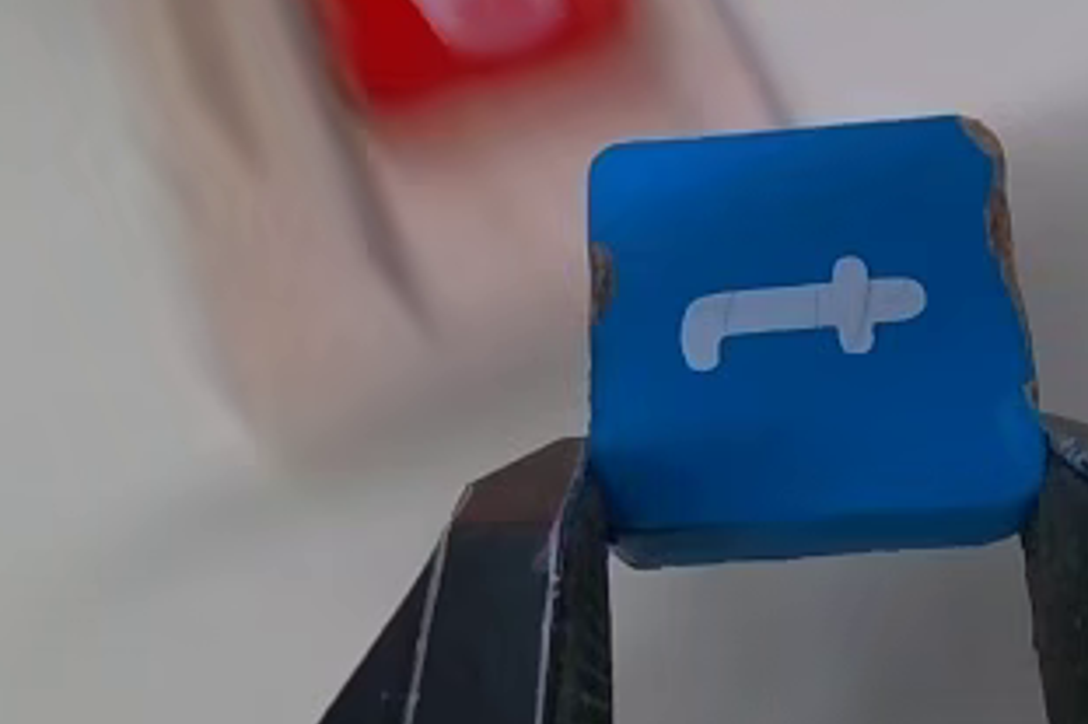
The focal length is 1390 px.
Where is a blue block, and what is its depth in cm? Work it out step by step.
Location: (816, 382)
Edges: (591, 361), (1023, 324)
Apparent size = √((1023 − 591)² + (361 − 324)²) = 434 px
Actual size ≈ 3.1 cm
Depth = focal length × actual size ÷ apparent size = 1390 × 3.1 ÷ 434 = 9.9 cm
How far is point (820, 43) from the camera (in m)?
0.15
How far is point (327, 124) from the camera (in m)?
0.15
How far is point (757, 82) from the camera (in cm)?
15.3
